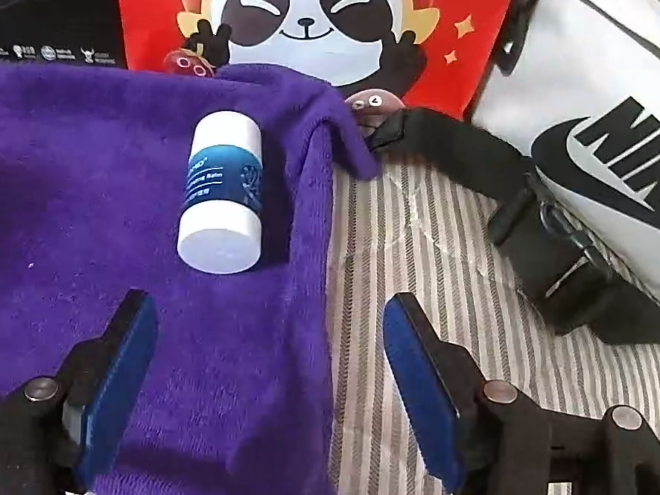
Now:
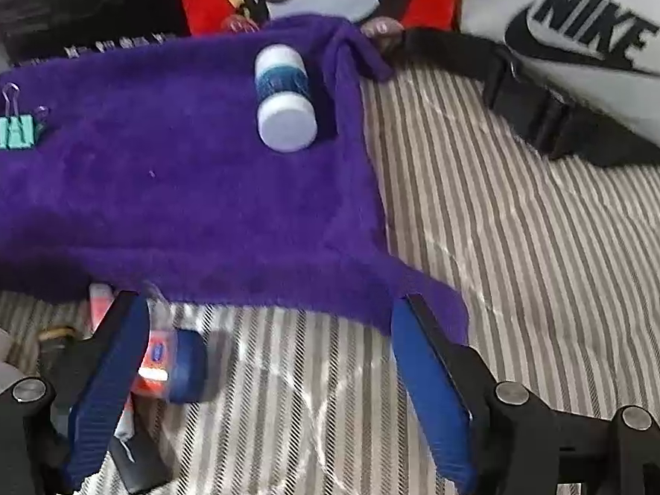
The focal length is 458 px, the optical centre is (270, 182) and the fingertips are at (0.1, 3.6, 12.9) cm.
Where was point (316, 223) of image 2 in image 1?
[236, 401]
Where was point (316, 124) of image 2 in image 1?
[261, 246]
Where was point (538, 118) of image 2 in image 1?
[558, 276]
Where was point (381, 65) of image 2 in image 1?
[365, 159]
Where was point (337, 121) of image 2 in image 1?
[291, 242]
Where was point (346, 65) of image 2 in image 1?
[320, 156]
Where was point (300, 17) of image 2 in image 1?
[270, 70]
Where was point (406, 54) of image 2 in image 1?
[401, 145]
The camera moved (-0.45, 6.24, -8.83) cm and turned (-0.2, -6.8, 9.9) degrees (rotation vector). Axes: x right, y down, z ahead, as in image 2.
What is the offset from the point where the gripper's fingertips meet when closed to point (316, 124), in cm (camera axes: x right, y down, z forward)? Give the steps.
In image 1: (261, 246)
Lens distortion: small
Corrected for the turn = (261, 246) rotated by (0.2, 6.8, -9.9) degrees = (326, 241)
Parallax in y = 241 − 124 = 117 px
Pixels from centre = 241 − 182 = 59 px
Depth = (focal length × move down − pixels from centre × move ahead) / parallax = (458 × 6.24 − 59 × (-8.83)) / 117 = (2857.92 − (-520.97)) / 117 = 3378.89 / 117 = 28.9 cm
Right of the camera = (x − centre x) × depth / focal length = (316 − 270) × 28.9 / 458 = 2.9 cm
Down from the camera = (y − centre y) × depth / focal length = (124 − 182) × 28.9 / 458 = -3.7 cm
Offset = (right, down, depth) − fingertips = (2.9, -3.7, 28.9) − (0.1, 3.6, 12.9) = (2.8, -7.3, 16.0) cm
Between the fingers? no
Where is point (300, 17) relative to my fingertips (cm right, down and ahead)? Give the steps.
In image 1: (270, 70)
Lens distortion: too large to triangulate
Estimated depth ≈ 33.7 cm
Right of the camera ≈ 2.3 cm
Down from the camera ≈ -12.7 cm
Offset = (right, down, depth) − fingertips = (2.3, -12.7, 33.7) − (0.1, 3.6, 12.9) = (2.2, -16.3, 20.8) cm
Between the fingers? no
